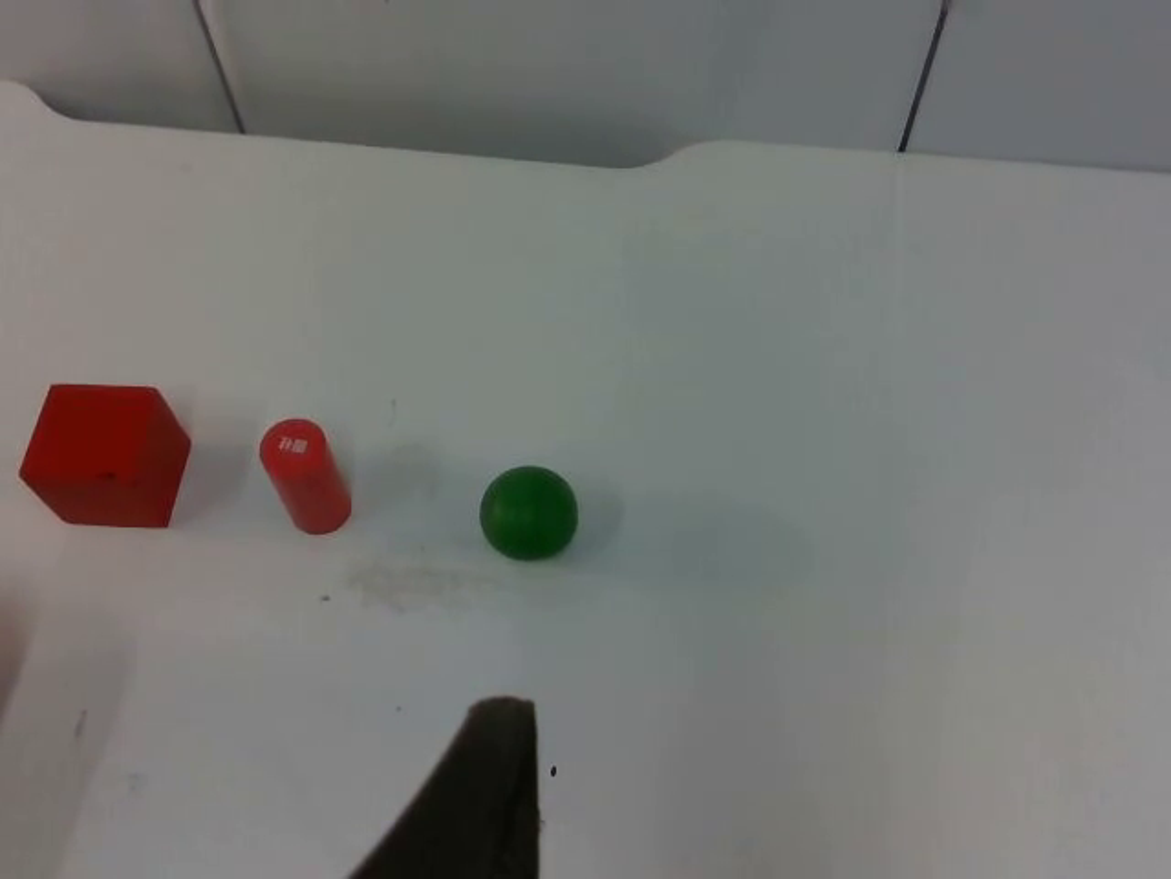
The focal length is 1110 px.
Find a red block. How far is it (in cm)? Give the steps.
Position in the image: (107, 447)
Endpoints: (101, 525), (108, 388)
Span in pixels = sqrt((108 - 101)^2 + (525 - 388)^2) = 137 px
Real span ≈ 6.6 cm
Depth = focal length * real span / span in pixels = 1110 * 6.6 / 137 = 53.5 cm
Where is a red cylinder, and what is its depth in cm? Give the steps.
Position in the image: (295, 447)
Endpoints: (277, 489), (334, 465)
Span in pixels = sqrt((334 - 277)^2 + (489 - 465)^2) = 62 px
Real span ≈ 2.6 cm
Depth = focal length * real span / span in pixels = 1110 * 2.6 / 62 = 46.5 cm
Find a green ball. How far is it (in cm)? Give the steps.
Position in the image: (531, 504)
Endpoints: (480, 512), (577, 512)
Span in pixels = 577 - 480 = 97 px
Real span ≈ 4.4 cm
Depth = focal length * real span / span in pixels = 1110 * 4.4 / 97 = 50.4 cm
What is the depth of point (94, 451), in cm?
49.5
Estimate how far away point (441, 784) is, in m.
0.095
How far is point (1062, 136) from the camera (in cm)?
63.1
